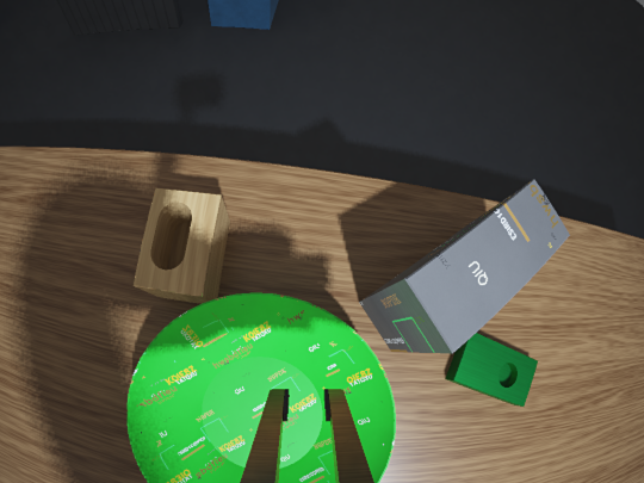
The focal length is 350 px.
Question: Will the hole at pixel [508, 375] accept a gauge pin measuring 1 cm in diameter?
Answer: yes

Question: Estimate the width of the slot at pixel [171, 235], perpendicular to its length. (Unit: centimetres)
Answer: 2 cm

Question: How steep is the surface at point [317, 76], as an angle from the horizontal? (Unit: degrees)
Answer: 0 deg

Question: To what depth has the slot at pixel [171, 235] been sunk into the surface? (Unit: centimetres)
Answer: 4 cm

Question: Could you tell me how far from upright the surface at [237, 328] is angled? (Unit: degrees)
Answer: 45 deg

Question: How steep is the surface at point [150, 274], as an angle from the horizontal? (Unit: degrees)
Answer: 0 deg

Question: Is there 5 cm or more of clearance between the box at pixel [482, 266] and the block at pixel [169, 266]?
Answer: yes

